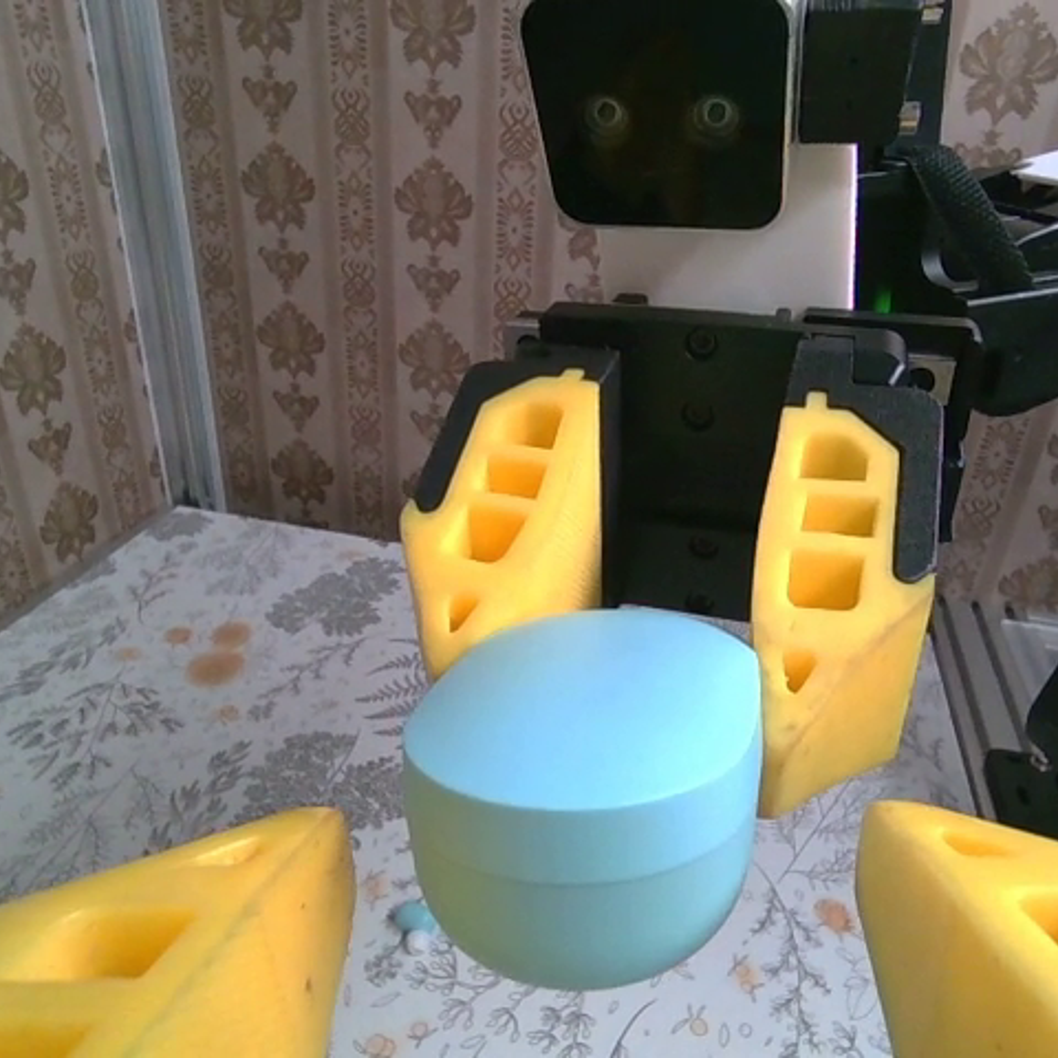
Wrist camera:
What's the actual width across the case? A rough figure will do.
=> The span of the case from edge to edge is 0.04 m.
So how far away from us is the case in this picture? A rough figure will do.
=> Seen from the camera, the case lies at a depth of 0.08 m.
